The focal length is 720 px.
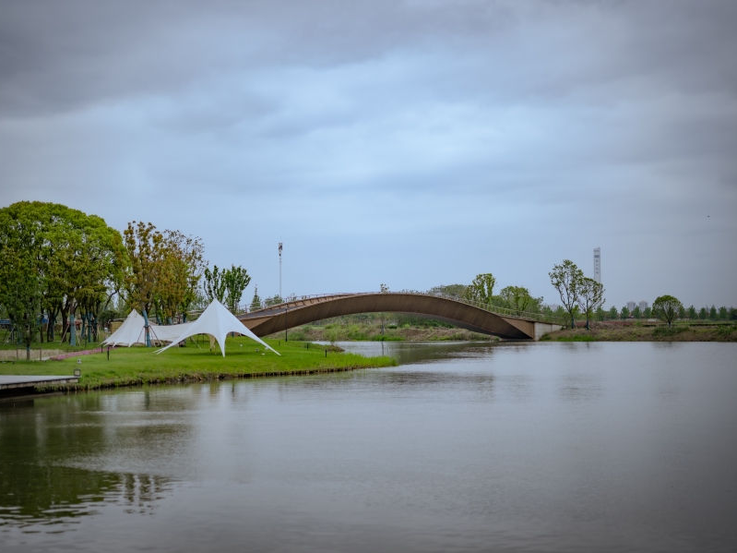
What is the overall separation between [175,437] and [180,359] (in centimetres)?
2131

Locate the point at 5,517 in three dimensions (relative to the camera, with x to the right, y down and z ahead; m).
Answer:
(-5.93, 3.94, 11.73)

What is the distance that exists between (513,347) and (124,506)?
219ft

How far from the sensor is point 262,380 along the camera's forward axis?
35676 millimetres

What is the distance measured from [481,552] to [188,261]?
5744 centimetres

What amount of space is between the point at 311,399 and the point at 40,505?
613 inches

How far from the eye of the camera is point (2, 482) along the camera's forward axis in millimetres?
14145

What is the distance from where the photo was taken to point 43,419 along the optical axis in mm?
22399

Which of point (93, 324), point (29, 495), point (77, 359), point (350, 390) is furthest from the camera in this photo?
point (93, 324)

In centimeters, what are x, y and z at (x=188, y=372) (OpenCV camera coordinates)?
(-881, 470, 3528)

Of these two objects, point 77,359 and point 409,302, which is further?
point 409,302

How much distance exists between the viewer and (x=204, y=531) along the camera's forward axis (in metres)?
11.2

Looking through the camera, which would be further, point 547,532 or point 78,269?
point 78,269

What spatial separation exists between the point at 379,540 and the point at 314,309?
60665 millimetres

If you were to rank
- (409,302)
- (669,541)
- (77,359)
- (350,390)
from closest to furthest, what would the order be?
(669,541) → (350,390) → (77,359) → (409,302)

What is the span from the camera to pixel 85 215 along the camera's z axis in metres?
61.8

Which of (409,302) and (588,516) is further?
(409,302)

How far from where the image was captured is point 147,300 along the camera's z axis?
177ft

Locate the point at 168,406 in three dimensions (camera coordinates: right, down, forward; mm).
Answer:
(-7098, 4614, 25523)

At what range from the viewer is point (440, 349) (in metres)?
74.0

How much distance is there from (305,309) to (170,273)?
57.2ft

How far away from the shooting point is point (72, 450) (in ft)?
57.1

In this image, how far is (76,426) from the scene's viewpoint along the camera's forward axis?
21.0m
